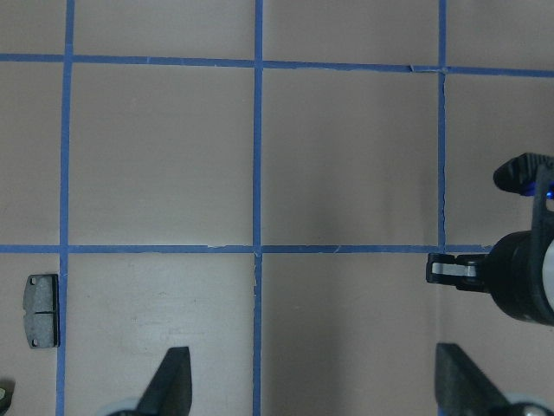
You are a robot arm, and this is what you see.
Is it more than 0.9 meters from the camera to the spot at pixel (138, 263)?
No
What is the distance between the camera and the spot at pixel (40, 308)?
0.49 meters or so.
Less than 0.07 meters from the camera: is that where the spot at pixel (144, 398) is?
No
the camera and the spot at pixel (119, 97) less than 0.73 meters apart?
Yes
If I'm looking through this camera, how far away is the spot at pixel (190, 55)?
I'd estimate 0.52 meters.
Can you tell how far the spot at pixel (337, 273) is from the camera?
Close to 0.52 meters.
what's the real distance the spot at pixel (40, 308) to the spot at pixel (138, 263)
Around 0.13 meters.
